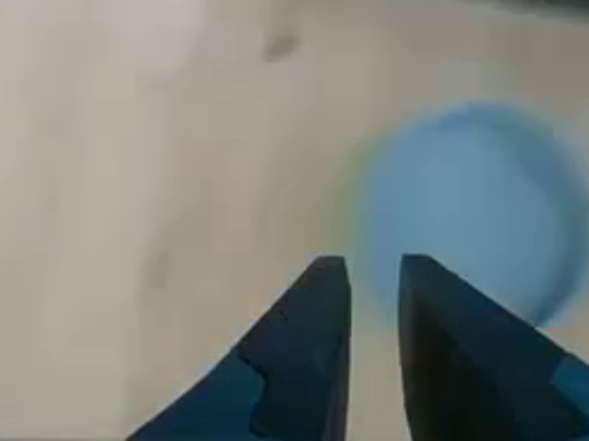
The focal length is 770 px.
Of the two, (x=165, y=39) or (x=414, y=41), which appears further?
(x=165, y=39)

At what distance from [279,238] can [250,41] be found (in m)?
0.09

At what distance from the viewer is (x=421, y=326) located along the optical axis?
90 millimetres

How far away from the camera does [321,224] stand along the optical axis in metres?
0.37

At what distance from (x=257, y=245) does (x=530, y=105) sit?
0.569 ft

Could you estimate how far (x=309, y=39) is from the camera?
361mm

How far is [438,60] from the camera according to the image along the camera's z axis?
220 mm

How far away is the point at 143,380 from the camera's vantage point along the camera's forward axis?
36.6 centimetres

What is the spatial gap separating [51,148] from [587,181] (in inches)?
9.43

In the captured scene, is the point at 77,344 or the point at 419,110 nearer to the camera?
the point at 419,110

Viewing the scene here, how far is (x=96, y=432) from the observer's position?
366mm

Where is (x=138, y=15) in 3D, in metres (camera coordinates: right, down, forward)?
(-0.073, -0.097, 0.355)

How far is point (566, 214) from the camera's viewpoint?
0.20 metres

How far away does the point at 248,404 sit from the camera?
66mm

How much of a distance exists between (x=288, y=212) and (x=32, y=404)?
14.8 centimetres

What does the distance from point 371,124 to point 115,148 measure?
6.91 inches

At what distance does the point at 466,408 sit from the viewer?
7.6 cm

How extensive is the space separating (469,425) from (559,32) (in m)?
0.18

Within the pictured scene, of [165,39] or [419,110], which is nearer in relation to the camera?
[419,110]

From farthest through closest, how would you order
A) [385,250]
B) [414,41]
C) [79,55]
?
[79,55] → [414,41] → [385,250]

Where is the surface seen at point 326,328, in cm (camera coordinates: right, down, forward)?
(0.3, 1.1, 8.2)

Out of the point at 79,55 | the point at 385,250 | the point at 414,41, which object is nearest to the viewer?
the point at 385,250

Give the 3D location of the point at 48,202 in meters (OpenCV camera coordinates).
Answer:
(-0.114, -0.009, 0.358)
